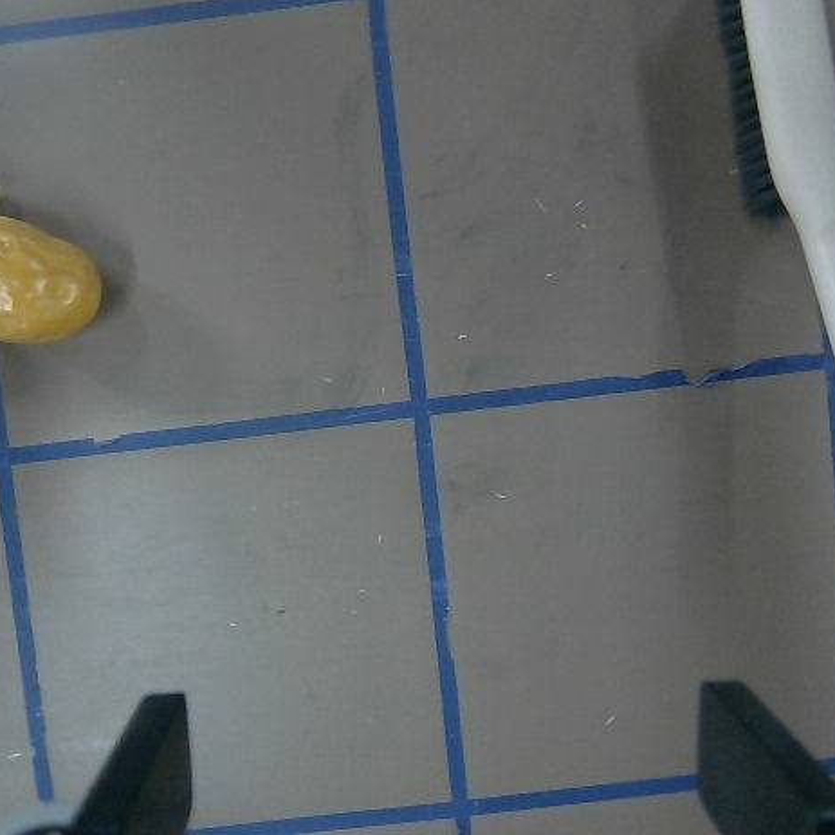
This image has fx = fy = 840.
The sideways correction needed to align the end effector with the brush is 0.18 m to the right.
Depth-wise, along the approach, the brush lies in front of the fingers by 0.28 m.
To bring the jaws onto the brush vertically in the wrist view, the gripper should travel 0.23 m up.
